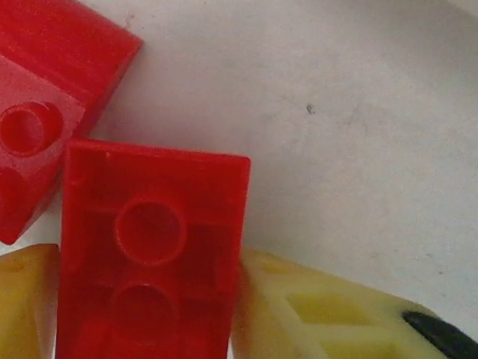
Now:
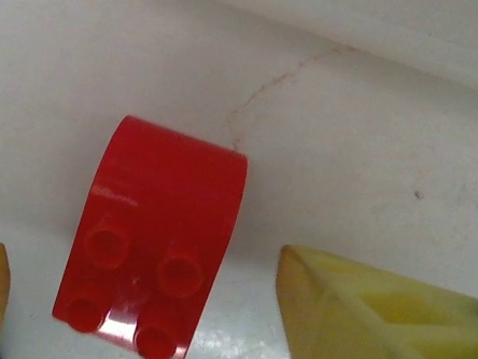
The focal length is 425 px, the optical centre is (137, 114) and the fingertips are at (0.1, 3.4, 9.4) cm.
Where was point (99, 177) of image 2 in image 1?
out of view
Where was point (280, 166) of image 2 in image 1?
[172, 53]
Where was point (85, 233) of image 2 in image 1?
out of view
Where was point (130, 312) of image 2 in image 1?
out of view
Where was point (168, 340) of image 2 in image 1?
out of view
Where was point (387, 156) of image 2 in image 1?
[285, 60]
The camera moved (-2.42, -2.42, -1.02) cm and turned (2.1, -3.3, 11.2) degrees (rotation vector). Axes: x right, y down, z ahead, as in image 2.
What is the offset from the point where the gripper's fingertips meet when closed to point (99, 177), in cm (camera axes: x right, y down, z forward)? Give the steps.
Same point in image 1: out of view, so can't triangulate
Depth ≈ 9.4 cm
Right of the camera = (x - centre x) * depth / focal length = (99 - 137) * 9.4 / 425 = -0.8 cm
Down from the camera = (y - centre y) * depth / focal length = (177 - 114) * 9.4 / 425 = 1.4 cm
Offset = (right, down, depth) - fingertips = (-0.8, 1.4, 9.4) - (0.1, 3.4, 9.4) = (-0.9, -2.0, 0.0) cm
Would the fingertips close on that exact spot? maybe
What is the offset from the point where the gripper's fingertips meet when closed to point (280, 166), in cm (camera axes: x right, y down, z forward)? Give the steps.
Same point in image 1: (172, 53)
Lens distortion: small
Without the rotation = (172, 53) rotated by (-2.1, 3.3, -11.2) degrees = (185, 60)
Shift in y = 60 - 166 = -106 px
Pixels from centre = 60 - 114 = -54 px
Depth = (focal length * move down - pixels from centre * move ahead) / shift = (425 * (-2.42) - (-54) * (-1.02)) / (-106) = (-1028.5 - 55.08) / (-106) = -1083.58 / (-106) = 10.2 cm
Right of the camera = (x - centre x) * depth / focal length = (280 - 137) * 10.2 / 425 = 3.4 cm
Down from the camera = (y - centre y) * depth / focal length = (166 - 114) * 10.2 / 425 = 1.2 cm
Offset = (right, down, depth) - fingertips = (3.4, 1.2, 10.2) - (0.1, 3.4, 9.4) = (3.3, -2.2, 0.8) cm
Would the fingertips close on that exact spot? no
